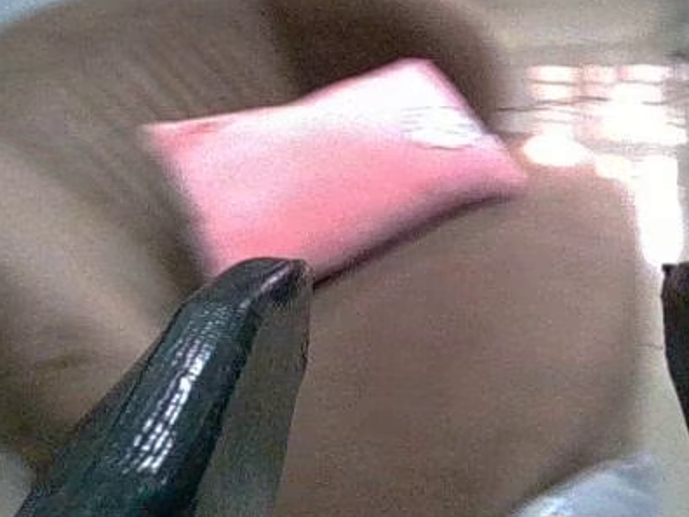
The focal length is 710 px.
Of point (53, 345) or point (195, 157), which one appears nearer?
point (53, 345)

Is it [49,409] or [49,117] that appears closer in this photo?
[49,409]

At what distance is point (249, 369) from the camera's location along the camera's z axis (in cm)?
7.5

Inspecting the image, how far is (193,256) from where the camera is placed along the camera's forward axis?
86.3 cm

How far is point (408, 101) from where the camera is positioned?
2.846ft

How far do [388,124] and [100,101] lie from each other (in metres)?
0.34

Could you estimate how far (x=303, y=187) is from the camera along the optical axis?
0.80 metres

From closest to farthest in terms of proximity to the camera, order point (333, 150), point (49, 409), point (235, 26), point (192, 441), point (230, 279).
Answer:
point (192, 441), point (230, 279), point (49, 409), point (333, 150), point (235, 26)

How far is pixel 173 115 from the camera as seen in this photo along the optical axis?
35.50 inches

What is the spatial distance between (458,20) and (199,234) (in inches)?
19.38

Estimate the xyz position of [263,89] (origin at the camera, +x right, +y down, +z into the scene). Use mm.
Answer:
(-109, -230, 975)

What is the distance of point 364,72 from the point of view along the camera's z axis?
39.44 inches

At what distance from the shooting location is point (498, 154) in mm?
850

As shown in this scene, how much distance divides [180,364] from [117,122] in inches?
33.41

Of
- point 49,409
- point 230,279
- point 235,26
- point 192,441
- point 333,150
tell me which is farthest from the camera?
point 235,26

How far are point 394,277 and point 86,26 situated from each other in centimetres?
48.7

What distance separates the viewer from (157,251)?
2.784ft

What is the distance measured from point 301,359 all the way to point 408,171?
2.347 ft

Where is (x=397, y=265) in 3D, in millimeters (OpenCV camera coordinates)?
(62, 8, 822)

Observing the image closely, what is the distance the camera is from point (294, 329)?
3.93 inches

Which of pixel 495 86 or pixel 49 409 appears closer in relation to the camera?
pixel 49 409

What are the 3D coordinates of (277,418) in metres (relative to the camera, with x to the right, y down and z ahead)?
(-0.008, 0.019, 0.089)

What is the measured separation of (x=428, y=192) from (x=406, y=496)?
1.156 feet
